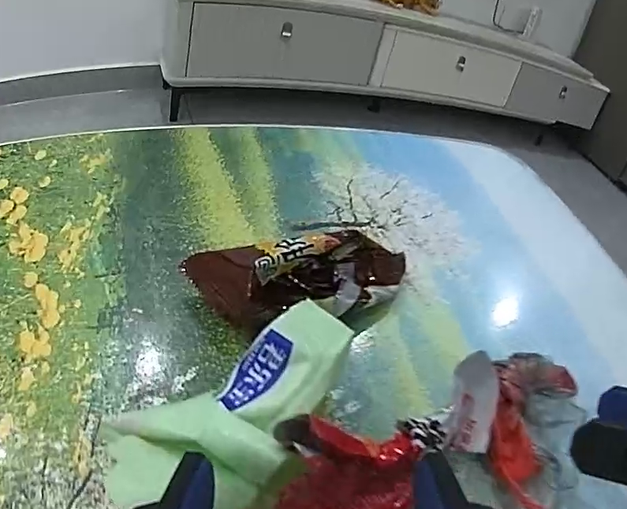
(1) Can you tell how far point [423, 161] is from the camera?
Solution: roughly 37.9 centimeters
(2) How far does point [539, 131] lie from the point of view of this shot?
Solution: roughly 211.6 centimeters
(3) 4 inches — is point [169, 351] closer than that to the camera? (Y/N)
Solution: N
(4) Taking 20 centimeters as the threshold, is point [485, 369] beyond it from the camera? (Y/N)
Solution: N
